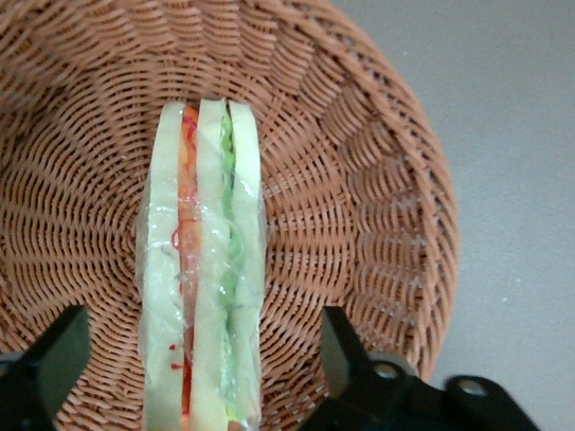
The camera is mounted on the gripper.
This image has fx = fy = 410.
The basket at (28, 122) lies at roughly 24.2 cm from the camera.
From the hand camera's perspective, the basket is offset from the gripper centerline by 7.6 cm up.
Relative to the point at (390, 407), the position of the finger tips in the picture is higher.
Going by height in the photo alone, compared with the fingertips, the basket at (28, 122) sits higher.
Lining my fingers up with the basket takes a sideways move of 11.2 cm to the left.
